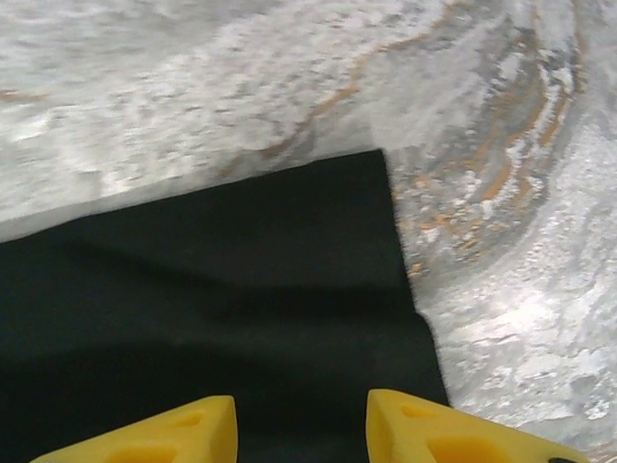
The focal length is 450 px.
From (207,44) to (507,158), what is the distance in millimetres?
97

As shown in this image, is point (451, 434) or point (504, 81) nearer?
point (451, 434)

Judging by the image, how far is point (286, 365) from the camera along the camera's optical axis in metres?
0.135

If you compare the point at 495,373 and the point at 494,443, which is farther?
the point at 495,373

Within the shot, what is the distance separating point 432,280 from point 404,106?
5.7 centimetres

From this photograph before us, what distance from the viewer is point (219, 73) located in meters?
0.130

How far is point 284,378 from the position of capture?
5.34 inches

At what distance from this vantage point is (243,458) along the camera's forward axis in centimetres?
13.8

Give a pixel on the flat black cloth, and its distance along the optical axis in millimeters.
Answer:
(214, 278), 130 millimeters

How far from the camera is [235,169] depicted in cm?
13.6

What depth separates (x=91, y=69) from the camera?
126 mm

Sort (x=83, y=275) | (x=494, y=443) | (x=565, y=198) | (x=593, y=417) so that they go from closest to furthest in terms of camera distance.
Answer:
(x=494, y=443), (x=83, y=275), (x=565, y=198), (x=593, y=417)

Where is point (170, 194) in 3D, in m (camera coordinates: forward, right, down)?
(0.136, -0.042, -0.011)

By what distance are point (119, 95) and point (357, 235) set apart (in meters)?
0.081

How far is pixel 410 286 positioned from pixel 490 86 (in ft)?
0.218

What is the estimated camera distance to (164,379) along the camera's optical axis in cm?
13.2

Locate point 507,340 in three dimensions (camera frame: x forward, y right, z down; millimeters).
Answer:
(158, 70, 38)

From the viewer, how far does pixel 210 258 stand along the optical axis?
5.14 inches
